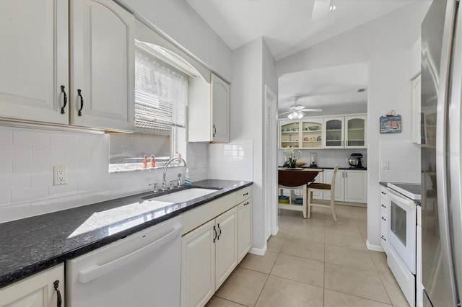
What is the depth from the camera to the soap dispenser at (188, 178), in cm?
235.4
